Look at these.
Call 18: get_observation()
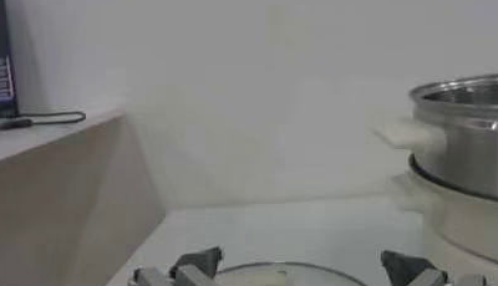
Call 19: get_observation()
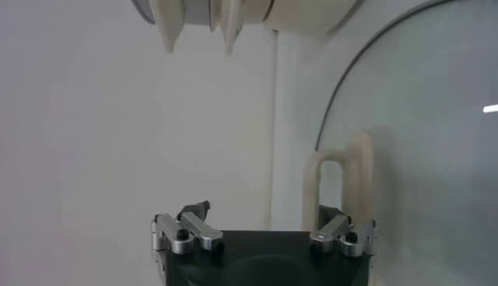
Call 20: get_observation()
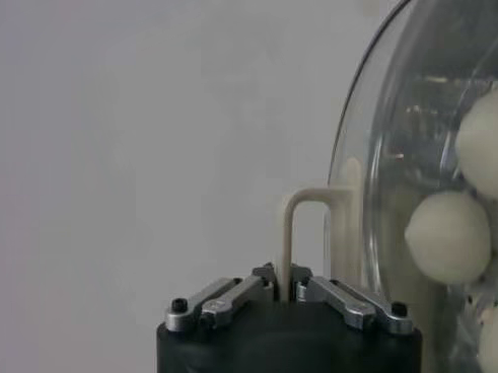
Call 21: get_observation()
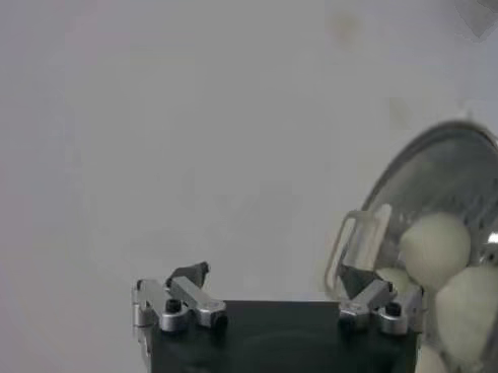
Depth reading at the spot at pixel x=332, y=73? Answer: 69.6 cm
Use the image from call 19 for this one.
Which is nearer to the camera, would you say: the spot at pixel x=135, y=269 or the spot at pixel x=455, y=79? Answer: the spot at pixel x=455, y=79
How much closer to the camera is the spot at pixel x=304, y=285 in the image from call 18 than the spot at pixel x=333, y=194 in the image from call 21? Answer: 14.4 cm
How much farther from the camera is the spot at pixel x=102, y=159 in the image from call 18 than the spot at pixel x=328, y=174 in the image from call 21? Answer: 17.3 cm
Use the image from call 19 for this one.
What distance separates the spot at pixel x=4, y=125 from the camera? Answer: 48.8 cm
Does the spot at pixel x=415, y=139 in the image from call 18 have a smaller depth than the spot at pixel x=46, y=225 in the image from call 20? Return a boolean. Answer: true
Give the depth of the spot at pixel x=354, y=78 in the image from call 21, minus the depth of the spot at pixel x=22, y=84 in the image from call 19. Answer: 20.4 cm
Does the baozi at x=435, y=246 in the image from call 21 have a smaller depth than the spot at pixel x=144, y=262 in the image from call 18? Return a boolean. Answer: true
